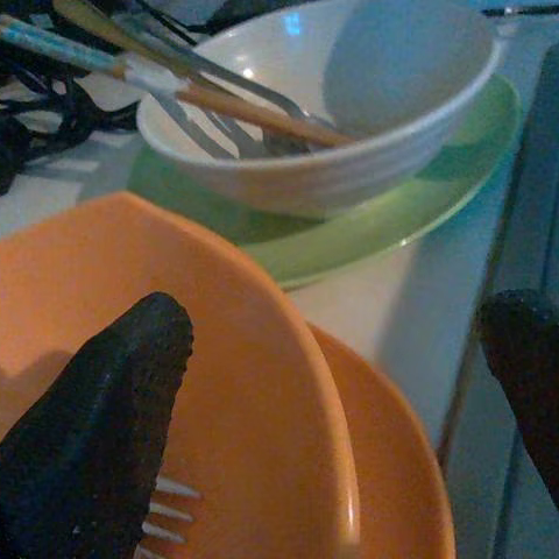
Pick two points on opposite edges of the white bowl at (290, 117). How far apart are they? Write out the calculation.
Actual size ~ 14.2 cm
Opposite edges: (179, 168), (490, 28)
Apparent size = sqrt((490 - 179)**2 + (168 - 28)**2) = 341 px
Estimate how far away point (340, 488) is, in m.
0.09
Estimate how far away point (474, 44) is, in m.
0.20
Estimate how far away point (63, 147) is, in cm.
36.1
